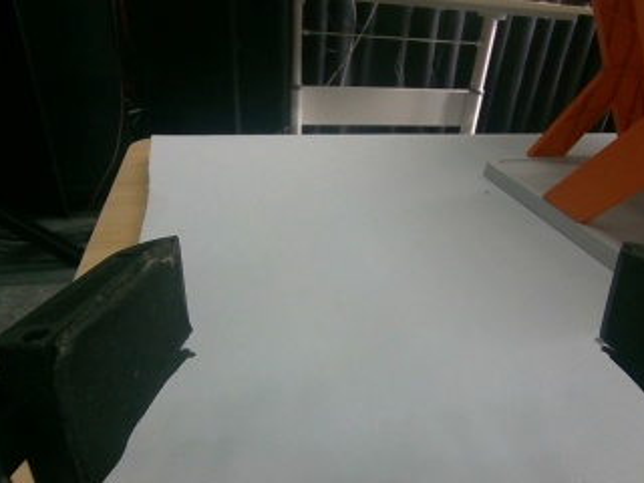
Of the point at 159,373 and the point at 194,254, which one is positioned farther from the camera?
the point at 194,254

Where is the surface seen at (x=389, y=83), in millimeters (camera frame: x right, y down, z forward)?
(248, -577, 1573)

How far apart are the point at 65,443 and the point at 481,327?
17.4 centimetres

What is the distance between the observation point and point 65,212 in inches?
56.36

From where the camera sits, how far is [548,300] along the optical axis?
0.21 metres

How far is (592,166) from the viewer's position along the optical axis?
0.25 metres

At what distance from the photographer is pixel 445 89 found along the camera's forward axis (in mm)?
1623

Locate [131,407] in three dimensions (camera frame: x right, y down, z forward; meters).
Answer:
(-0.031, 0.027, 0.074)

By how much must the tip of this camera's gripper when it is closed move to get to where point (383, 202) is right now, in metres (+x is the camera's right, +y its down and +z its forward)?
(0.025, -0.034, 0.191)

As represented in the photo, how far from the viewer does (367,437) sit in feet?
0.48

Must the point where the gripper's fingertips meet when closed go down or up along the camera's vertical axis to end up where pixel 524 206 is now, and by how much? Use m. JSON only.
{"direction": "up", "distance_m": 0.032}

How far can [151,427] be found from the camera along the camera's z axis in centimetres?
14.8

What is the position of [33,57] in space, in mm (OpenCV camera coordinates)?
(-768, -493, 1210)

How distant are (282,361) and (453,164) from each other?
0.880 ft

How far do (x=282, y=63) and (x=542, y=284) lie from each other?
136.5cm

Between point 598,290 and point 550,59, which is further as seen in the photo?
point 550,59

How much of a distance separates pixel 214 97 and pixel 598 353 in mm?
1444

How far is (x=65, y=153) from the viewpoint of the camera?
1.35 meters

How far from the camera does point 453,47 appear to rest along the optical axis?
4.954 feet

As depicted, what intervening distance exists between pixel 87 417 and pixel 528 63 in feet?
6.21

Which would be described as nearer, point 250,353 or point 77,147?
point 250,353

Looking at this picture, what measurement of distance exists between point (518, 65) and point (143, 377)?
6.022ft

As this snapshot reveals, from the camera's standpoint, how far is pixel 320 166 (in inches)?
13.96

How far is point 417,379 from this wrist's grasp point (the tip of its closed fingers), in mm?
77

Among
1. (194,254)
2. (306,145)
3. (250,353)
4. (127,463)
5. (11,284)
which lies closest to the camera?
(127,463)

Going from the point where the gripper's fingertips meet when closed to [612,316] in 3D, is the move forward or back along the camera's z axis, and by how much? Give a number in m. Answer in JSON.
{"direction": "back", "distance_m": 0.025}

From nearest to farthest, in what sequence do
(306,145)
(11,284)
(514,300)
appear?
(514,300) → (306,145) → (11,284)
